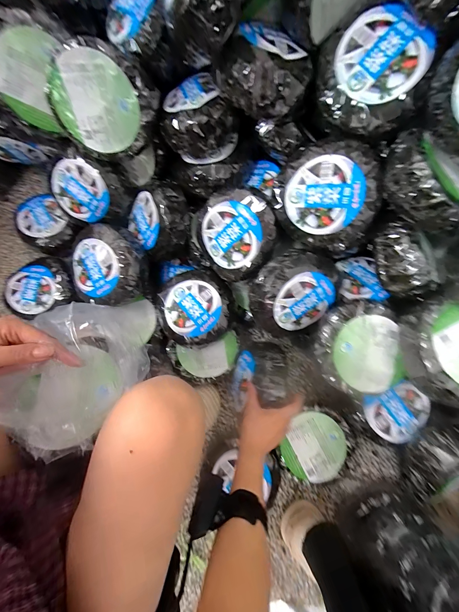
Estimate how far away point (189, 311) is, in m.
0.573
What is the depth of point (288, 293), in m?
0.502
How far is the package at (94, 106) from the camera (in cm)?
48.0
